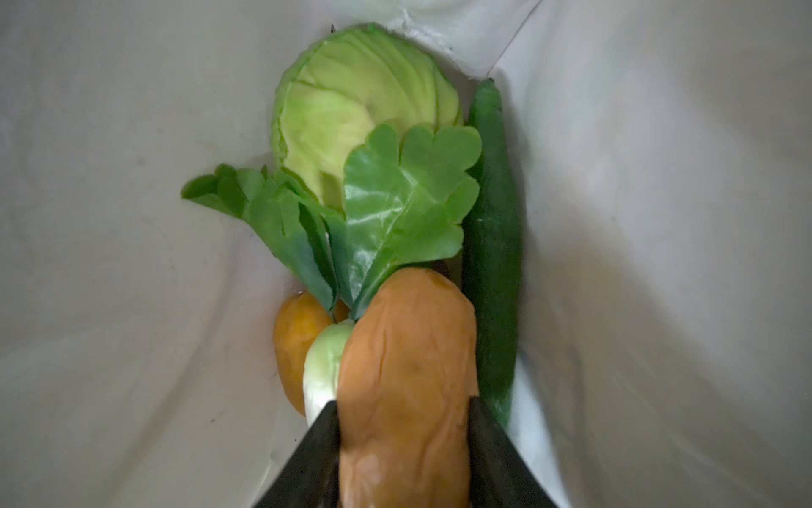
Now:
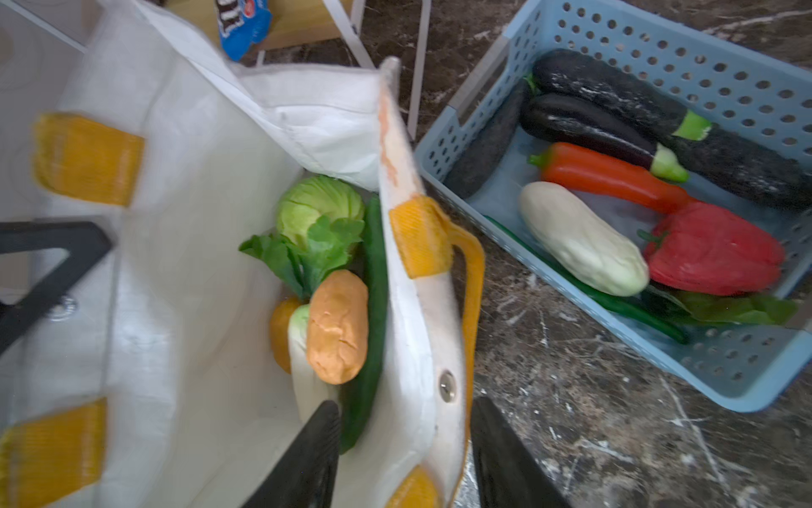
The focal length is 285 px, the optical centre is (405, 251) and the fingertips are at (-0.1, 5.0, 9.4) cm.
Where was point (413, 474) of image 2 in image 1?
out of view
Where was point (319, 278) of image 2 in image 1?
[371, 277]
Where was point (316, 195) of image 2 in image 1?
[360, 68]
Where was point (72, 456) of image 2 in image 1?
out of view
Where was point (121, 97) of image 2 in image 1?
out of view
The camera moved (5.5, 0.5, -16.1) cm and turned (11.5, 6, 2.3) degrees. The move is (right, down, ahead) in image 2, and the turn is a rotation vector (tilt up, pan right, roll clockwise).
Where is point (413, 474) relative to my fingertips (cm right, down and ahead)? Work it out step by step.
In image 1: out of view, so can't triangulate
Estimated depth ≈ 16.9 cm
Right of the camera ≈ 0.5 cm
Down from the camera ≈ 12.4 cm
Offset = (right, down, depth) - fingertips = (0.5, 12.4, 16.9) - (-0.1, 5.0, 9.4) = (0.6, 7.4, 7.5) cm
Would closing now pinch that exact spot? no
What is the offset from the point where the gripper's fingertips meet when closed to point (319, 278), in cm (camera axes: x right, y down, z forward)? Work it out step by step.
In image 1: (371, 277)
Lens distortion: small
Corrected for the turn = (371, 277) rotated by (-11.5, -6, -2.3) degrees = (340, 340)
Shift in y = 340 - 278 = 62 px
Pixels from centre = 340 - 251 = 89 px
Depth = (focal length × move down - pixels from centre × move ahead) / shift = (285 × 0.5 - 89 × (-16.1)) / 62 = (142.5 - (-1432.9)) / 62 = 1575.4 / 62 = 25.4 cm
Right of the camera = (x - centre x) × depth / focal length = (319 - 405) × 25.4 / 285 = -7.7 cm
Down from the camera = (y - centre y) × depth / focal length = (278 - 251) × 25.4 / 285 = 2.4 cm
Offset = (right, down, depth) - fingertips = (-7.7, 2.4, 25.4) - (-0.1, 5.0, 9.4) = (-7.6, -2.6, 16.0) cm
Would closing now pinch that exact spot? no
